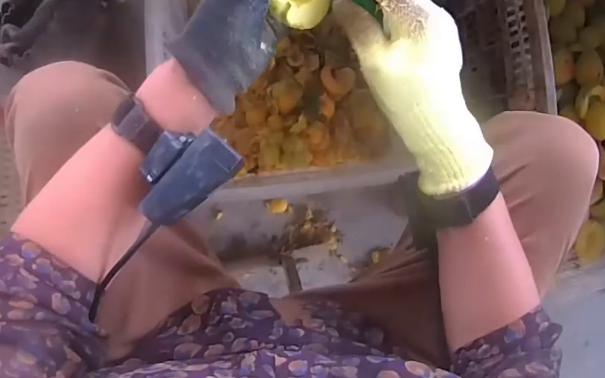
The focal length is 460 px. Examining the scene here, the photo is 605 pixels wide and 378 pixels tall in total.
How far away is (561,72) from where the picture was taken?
2.238 ft

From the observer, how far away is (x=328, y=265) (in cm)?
85.7

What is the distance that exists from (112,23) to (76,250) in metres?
0.555

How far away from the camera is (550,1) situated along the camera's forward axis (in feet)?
2.251

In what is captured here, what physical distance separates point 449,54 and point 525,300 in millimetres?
215

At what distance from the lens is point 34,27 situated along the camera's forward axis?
61.3cm

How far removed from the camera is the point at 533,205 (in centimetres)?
37.2

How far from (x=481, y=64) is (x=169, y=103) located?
0.662m

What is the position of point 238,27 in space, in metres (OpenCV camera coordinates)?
(-0.039, -0.102, 0.277)

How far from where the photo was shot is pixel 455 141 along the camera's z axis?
0.321 metres

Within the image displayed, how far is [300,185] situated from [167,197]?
0.989ft

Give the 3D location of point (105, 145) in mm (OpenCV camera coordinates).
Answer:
(-132, -27, 288)

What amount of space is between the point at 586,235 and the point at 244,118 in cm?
63.3

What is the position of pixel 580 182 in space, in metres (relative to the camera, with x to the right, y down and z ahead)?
(0.256, 0.006, 0.364)

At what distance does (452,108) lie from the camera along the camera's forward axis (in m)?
0.324

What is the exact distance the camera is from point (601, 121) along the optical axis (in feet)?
2.173

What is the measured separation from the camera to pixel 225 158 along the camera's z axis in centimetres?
28.4

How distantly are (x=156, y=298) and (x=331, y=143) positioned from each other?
390mm
